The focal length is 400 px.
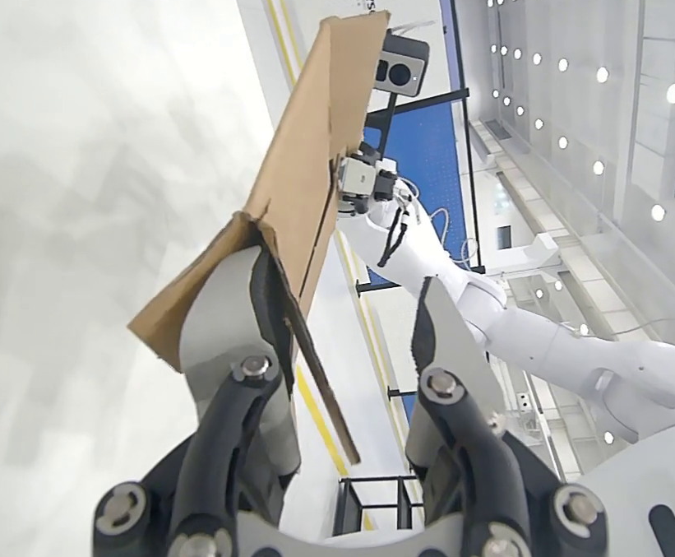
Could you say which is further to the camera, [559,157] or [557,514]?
[559,157]

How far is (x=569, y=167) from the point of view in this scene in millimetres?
5834

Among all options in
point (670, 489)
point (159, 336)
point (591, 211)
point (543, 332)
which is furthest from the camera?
point (591, 211)

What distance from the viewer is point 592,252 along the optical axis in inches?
216.46

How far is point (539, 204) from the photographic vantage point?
20.674 ft

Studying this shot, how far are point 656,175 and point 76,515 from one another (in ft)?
19.006

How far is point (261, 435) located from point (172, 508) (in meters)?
0.021

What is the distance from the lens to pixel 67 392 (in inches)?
9.31

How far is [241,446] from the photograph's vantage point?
76 millimetres

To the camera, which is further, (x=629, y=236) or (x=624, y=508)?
(x=629, y=236)

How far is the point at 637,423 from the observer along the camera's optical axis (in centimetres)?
49.3

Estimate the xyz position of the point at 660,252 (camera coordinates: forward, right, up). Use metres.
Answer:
(4.437, 3.866, 0.322)

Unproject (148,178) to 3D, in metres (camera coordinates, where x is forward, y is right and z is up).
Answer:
(0.337, -0.159, 0.084)

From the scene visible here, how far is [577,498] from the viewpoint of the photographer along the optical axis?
66 mm

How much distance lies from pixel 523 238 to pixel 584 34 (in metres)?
2.853

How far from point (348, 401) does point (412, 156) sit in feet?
6.180

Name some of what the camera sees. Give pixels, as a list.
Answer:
- carton (301, 155)

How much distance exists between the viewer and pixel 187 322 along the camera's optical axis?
10.0 centimetres
